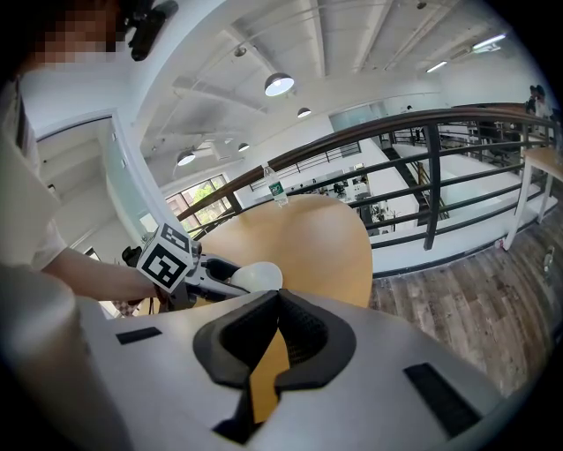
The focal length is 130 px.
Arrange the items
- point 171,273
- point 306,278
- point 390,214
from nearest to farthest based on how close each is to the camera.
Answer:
point 171,273 → point 306,278 → point 390,214

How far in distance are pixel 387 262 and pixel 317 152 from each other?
95.3 centimetres

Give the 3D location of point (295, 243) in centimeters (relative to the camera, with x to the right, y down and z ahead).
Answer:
(3.7, 4.9, 36.3)

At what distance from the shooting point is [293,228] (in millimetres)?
438

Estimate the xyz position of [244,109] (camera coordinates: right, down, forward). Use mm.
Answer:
(-1440, -4516, 4077)

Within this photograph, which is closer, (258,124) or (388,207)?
(388,207)

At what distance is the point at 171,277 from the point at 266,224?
429 millimetres

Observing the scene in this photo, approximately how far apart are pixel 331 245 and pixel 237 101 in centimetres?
554.9

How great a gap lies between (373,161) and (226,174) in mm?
6359

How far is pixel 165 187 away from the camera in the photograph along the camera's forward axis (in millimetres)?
3367

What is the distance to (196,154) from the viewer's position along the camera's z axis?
358.9 cm

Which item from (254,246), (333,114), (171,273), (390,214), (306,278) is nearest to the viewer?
(171,273)

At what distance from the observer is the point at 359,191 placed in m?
5.24

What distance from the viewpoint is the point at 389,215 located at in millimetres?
3259

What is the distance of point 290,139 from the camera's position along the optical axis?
18.344 ft

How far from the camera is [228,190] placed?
0.96 m

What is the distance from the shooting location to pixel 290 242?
0.38m

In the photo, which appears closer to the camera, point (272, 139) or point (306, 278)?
point (306, 278)

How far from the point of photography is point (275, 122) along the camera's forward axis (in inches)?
205.70

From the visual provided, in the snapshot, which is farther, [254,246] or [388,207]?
[388,207]

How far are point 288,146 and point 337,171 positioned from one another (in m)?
2.59

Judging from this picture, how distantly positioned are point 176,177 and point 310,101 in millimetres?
6235

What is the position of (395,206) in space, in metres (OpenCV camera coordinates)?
(3.041, -0.464, 2.883)
